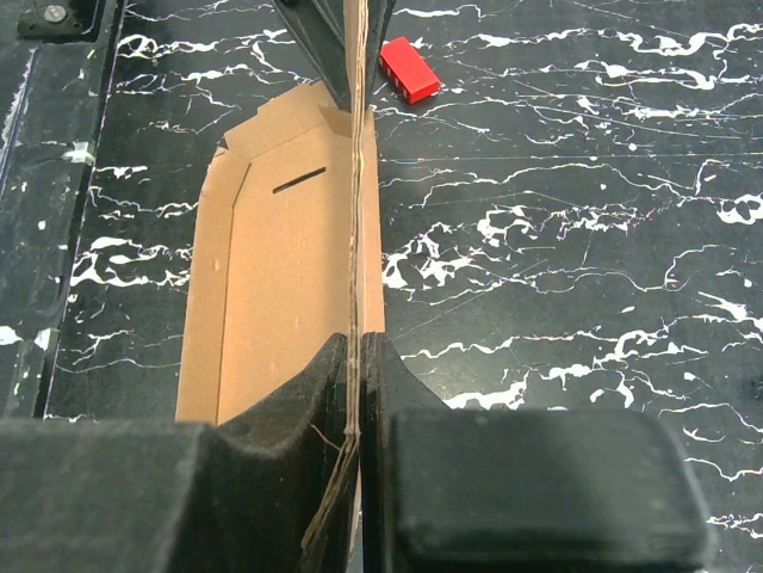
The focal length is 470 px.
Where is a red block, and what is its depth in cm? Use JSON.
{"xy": [407, 68], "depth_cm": 39.4}
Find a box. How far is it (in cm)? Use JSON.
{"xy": [268, 297], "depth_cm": 32.8}
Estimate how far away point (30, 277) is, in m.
0.350
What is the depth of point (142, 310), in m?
0.339
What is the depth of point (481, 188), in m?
0.372
